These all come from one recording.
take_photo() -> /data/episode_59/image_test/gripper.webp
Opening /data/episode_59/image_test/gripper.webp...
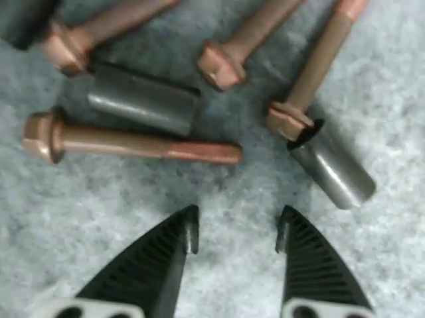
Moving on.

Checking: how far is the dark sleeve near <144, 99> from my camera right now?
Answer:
Roughly 4.0 inches from the viewpoint.
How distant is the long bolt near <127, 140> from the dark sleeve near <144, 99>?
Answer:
My estimate is 0.7 inches.
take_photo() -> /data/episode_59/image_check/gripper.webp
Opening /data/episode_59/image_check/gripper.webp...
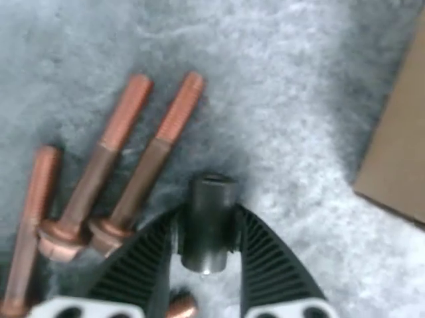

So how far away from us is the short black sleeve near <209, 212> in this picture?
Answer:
Looks like 3.8 inches.
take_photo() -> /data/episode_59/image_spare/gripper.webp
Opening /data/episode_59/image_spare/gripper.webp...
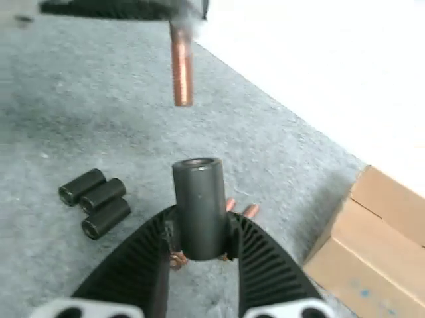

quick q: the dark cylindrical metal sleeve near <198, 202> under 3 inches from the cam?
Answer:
No
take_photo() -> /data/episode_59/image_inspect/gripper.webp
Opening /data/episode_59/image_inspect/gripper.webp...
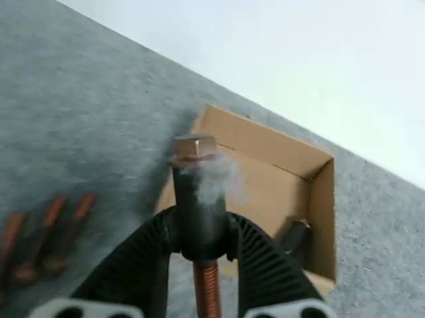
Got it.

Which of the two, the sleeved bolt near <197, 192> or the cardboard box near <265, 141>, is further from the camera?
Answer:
The cardboard box is deeper.
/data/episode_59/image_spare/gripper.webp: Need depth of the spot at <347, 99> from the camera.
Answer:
Around 17.6 inches.
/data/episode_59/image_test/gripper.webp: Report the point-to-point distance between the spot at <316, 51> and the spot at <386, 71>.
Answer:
Estimated: 1.3 inches.
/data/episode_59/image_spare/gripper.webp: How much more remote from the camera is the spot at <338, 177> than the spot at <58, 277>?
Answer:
Something like 7.9 inches.
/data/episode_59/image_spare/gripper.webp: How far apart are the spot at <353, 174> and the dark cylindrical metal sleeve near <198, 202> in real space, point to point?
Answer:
Roughly 14.2 inches in a straight line.
